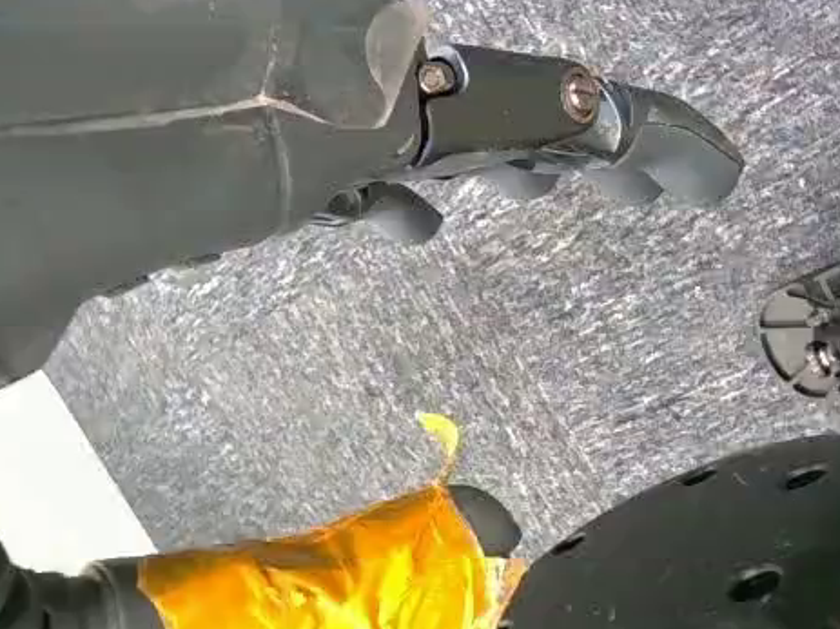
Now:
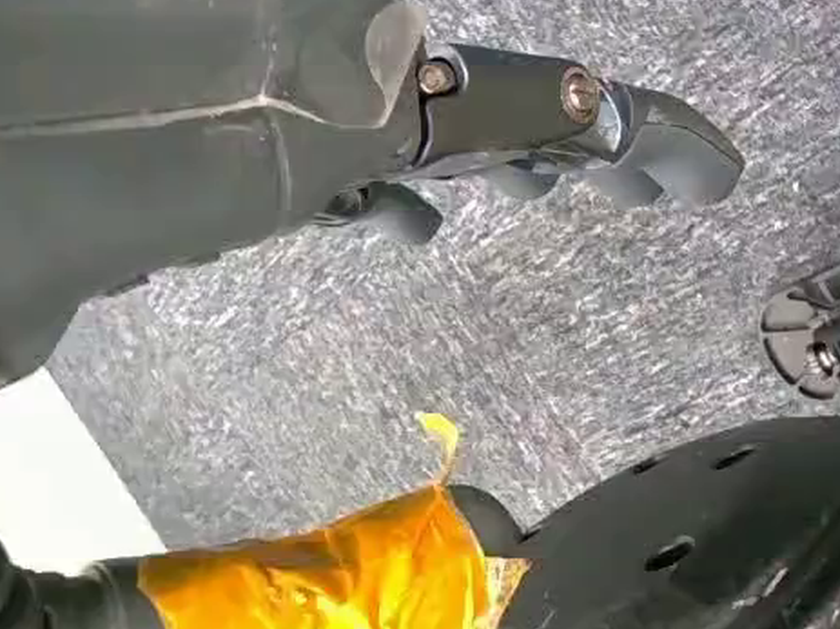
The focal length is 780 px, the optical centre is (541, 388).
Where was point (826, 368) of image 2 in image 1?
[824, 367]
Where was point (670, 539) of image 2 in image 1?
[750, 565]
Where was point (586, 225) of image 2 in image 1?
[587, 211]
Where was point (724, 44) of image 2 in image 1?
[739, 34]
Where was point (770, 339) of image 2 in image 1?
[767, 335]
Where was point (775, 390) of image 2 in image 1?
[769, 386]
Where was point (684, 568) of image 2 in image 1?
[776, 601]
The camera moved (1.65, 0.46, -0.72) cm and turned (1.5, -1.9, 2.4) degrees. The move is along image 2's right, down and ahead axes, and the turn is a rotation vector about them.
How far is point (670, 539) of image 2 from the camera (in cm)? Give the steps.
In image 1: (750, 565)
Lens distortion: small
Without the rotation = (750, 565) rotated by (-1.5, 1.9, -2.4) degrees = (787, 579)
Disparity in x = 787 − 670 = 117 px
Pixels from centre = 787 − 541 = 246 px
Depth = (focal length × move right − pixels from centre × move ahead) / disparity = (780 × 1.65 − 246 × (-0.72)) / 117 = (1287 − (-177.12)) / 117 = 1464.12 / 117 = 12.5 cm
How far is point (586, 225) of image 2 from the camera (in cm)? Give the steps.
In image 1: (587, 211)
Lens distortion: small
Without the rotation = (587, 211) rotated by (-1.5, 1.9, -2.4) degrees = (606, 230)
Disparity in x = 606 − 586 = 20 px
Pixels from centre = 606 − 541 = 65 px
Depth = (focal length × move right − pixels from centre × move ahead) / disparity = (780 × 1.65 − 65 × (-0.72)) / 20 = (1287 − (-46.8)) / 20 = 1333.8 / 20 = 66.7 cm
